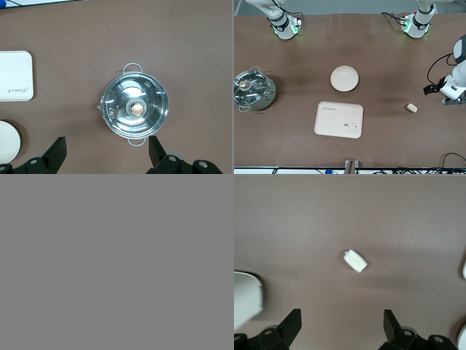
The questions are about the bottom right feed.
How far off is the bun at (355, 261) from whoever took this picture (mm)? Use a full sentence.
The bun at (355, 261) has a depth from the camera of 380 mm.
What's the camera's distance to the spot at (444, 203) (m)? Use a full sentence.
The spot at (444, 203) appears at a camera distance of 0.389 m.
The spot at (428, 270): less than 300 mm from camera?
no
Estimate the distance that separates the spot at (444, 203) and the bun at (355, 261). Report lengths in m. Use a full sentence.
The spot at (444, 203) and the bun at (355, 261) sit about 0.297 m from each other.
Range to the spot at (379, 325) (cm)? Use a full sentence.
Seen from the camera, the spot at (379, 325) lies at a depth of 45.4 cm.
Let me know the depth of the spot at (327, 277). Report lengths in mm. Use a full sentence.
Seen from the camera, the spot at (327, 277) lies at a depth of 422 mm.
